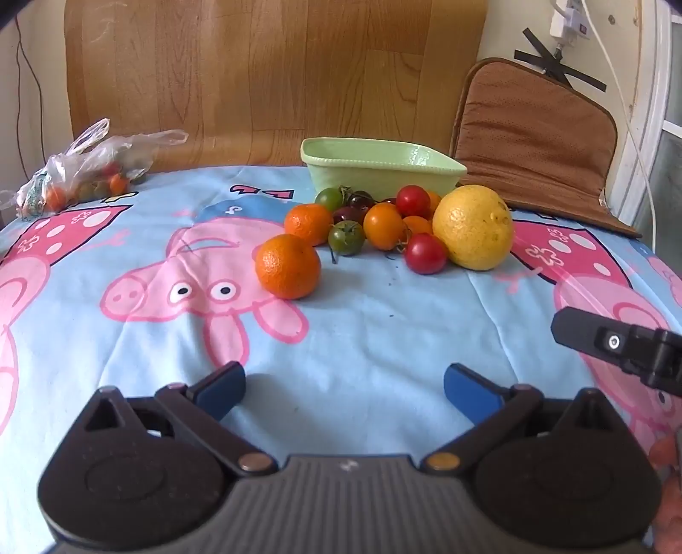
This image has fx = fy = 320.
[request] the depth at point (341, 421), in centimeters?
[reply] about 13.6 cm
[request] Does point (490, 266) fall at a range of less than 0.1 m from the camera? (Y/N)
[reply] N
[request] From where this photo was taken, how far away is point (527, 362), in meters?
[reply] about 0.168 m
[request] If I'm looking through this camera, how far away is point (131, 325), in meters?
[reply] about 0.166 m
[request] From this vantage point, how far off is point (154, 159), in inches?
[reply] about 16.4 in
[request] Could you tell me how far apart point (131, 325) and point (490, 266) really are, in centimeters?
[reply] about 25.9 cm
